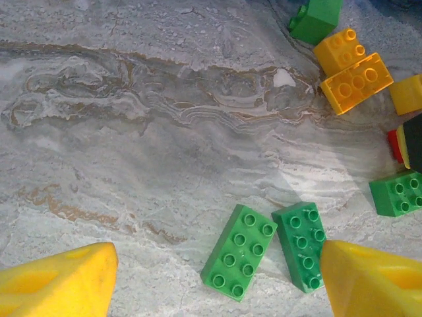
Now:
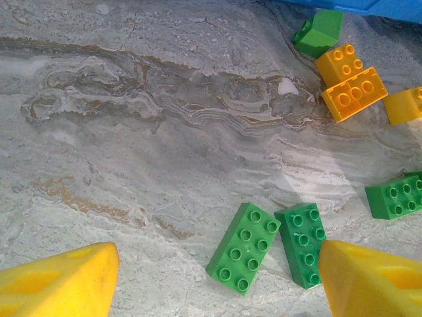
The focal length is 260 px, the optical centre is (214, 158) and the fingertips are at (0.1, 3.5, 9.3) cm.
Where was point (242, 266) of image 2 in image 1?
[237, 272]
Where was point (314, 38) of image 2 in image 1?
[311, 24]
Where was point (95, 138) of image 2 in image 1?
[80, 143]
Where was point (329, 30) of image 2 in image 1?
[327, 13]
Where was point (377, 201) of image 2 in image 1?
[382, 197]
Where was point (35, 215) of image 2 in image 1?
[22, 225]
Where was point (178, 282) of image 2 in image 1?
[172, 289]
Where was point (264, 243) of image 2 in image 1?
[259, 247]
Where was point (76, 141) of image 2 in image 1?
[60, 147]
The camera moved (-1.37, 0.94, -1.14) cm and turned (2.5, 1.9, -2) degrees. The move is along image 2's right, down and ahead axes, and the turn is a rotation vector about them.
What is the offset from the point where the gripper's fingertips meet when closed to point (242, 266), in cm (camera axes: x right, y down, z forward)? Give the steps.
In image 1: (237, 272)
Lens distortion: small
Without the rotation = (237, 272) rotated by (-2.5, -1.9, 2) degrees = (224, 286)
Disparity in y = 286 - 266 = 20 px
Pixels from centre = 286 - 158 = 128 px
Depth = (focal length * move down - pixels from centre * move ahead) / disparity = (260 * 0.94 - 128 * (-1.14)) / 20 = (244.4 - (-145.92)) / 20 = 390.32 / 20 = 19.5 cm
Right of the camera = (x - centre x) * depth / focal length = (242 - 214) * 19.5 / 260 = 2.1 cm
Down from the camera = (y - centre y) * depth / focal length = (266 - 158) * 19.5 / 260 = 8.1 cm
From the fingertips = (right, down, depth) - fingertips = (2.1, 8.1, 19.5) - (0.1, 3.5, 9.3) = (2.0, 4.6, 10.2) cm
Is that point where the fingertips would close? no
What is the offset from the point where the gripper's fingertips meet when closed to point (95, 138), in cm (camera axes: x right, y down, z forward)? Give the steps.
In image 1: (80, 143)
Lens distortion: small
Without the rotation = (80, 143) rotated by (-2.5, -1.9, 2) degrees = (70, 149)
Disparity in x = 70 - 95 = -25 px
Pixels from centre = 70 - 214 = -144 px
Depth = (focal length * move right - pixels from centre * move ahead) / disparity = (260 * (-1.37) - (-144) * (-1.14)) / (-25) = (-356.2 - 164.16) / (-25) = -520.36 / (-25) = 20.8 cm
Right of the camera = (x - centre x) * depth / focal length = (95 - 214) * 20.8 / 260 = -9.5 cm
Down from the camera = (y - centre y) * depth / focal length = (138 - 158) * 20.8 / 260 = -1.6 cm
From the fingertips = (right, down, depth) - fingertips = (-9.5, -1.6, 20.8) - (0.1, 3.5, 9.3) = (-9.6, -5.1, 11.5) cm
Is that point where the fingertips would close? no
